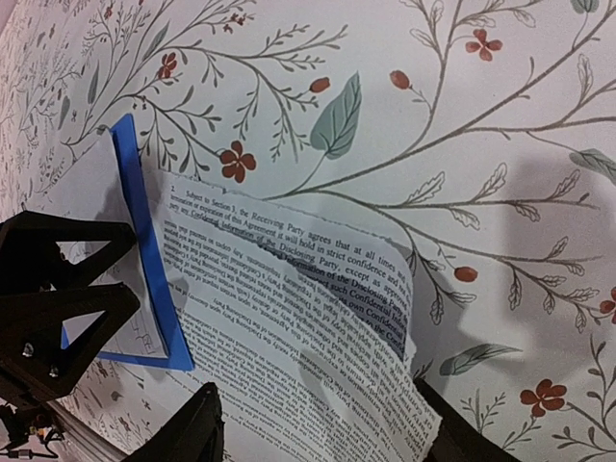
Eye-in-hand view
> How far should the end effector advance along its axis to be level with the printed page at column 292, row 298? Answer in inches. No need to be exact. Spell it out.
Two inches
